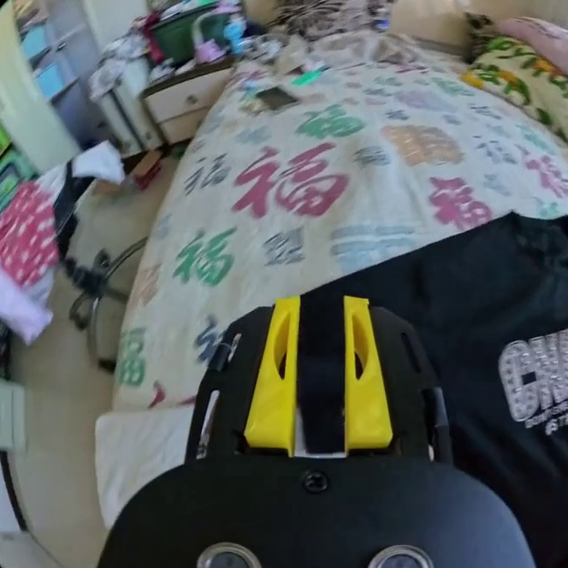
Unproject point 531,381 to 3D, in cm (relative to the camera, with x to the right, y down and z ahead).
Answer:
(39.4, 15.7, 23.0)

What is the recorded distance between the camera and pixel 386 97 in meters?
0.651

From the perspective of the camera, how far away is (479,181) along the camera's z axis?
418mm

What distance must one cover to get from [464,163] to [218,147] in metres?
0.673

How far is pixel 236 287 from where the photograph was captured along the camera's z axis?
41.2 centimetres

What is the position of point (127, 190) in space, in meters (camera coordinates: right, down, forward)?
(-1.236, -0.717, 1.595)

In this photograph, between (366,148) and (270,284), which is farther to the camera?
(366,148)

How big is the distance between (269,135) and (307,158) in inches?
6.92

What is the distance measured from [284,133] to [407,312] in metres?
0.577

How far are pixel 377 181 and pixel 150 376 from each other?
1.860 ft

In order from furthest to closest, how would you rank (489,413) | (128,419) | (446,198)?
(446,198)
(128,419)
(489,413)

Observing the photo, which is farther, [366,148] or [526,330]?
[366,148]

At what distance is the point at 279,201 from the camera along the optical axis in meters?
0.489

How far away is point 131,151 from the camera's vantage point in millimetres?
1589

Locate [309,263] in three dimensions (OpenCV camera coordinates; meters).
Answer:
(0.041, -0.033, 0.396)

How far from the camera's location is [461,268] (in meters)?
0.331

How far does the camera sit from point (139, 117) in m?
1.329

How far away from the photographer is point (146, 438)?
290 mm

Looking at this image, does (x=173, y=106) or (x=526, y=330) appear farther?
(x=173, y=106)

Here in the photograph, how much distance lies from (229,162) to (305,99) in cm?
39.9

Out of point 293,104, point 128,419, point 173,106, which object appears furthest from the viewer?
point 173,106

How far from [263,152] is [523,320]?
0.686 metres

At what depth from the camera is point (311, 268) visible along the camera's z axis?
1.281 feet
